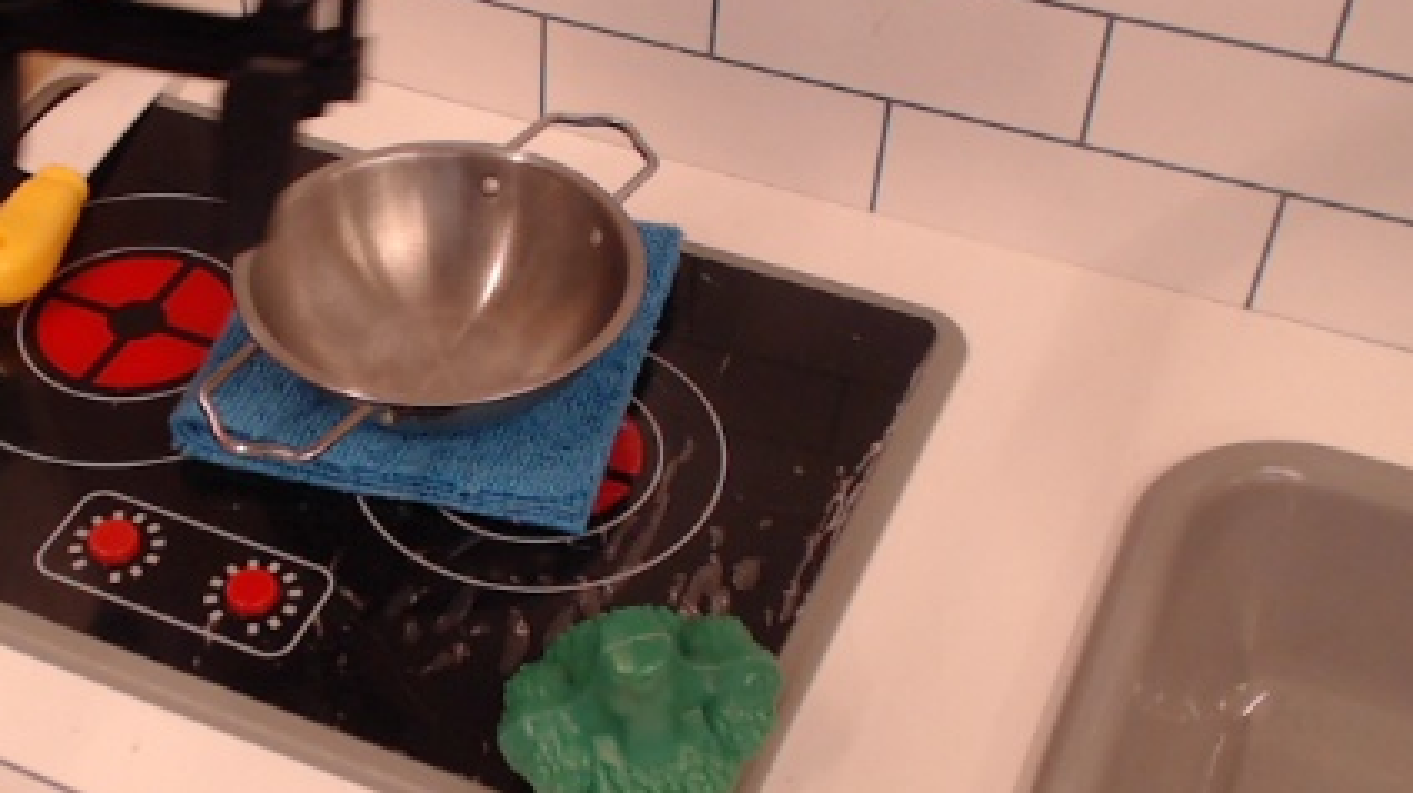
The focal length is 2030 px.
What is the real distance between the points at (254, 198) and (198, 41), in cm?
3.5
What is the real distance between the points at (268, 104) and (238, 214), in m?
0.031
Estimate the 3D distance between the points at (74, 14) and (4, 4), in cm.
1.4
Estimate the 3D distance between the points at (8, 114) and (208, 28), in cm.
5.6
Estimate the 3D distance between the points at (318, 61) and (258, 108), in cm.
1.5
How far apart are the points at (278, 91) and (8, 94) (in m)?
0.069
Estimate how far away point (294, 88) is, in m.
0.400
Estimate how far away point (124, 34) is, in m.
0.407
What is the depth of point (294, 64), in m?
0.398
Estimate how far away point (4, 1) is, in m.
0.406
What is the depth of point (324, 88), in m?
0.411
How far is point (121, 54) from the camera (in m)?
0.411
